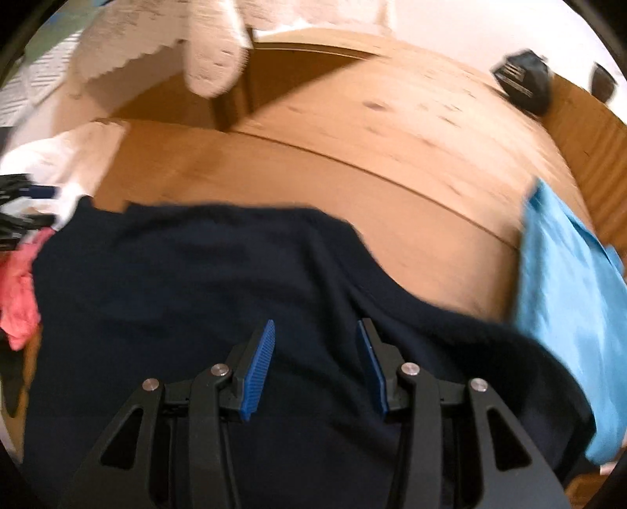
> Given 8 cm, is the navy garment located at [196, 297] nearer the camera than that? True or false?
false
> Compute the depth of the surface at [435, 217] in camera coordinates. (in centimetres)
approximately 21.5 cm
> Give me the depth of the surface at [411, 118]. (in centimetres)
approximately 31.9 cm
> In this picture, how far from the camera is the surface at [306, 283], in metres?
approximately 0.184 m
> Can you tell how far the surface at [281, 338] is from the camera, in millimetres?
approximately 165 mm
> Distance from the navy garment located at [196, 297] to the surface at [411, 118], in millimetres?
approximately 394 mm
